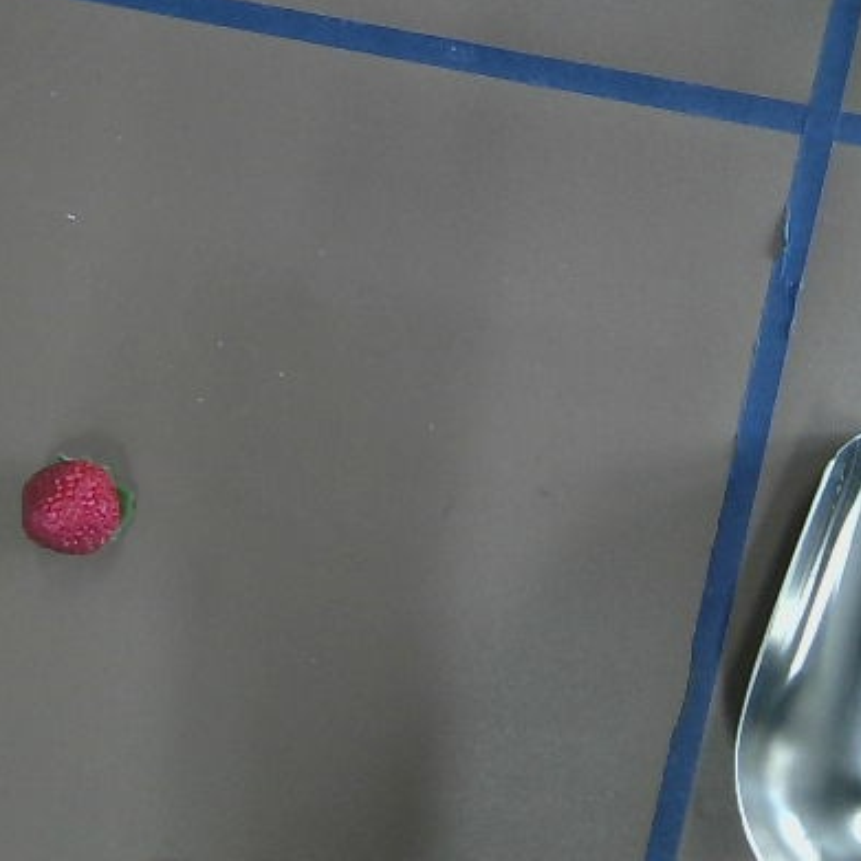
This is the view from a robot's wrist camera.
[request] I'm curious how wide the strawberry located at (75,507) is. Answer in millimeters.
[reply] around 37 mm
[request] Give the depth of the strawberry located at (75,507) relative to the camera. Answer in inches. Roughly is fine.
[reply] around 13 in
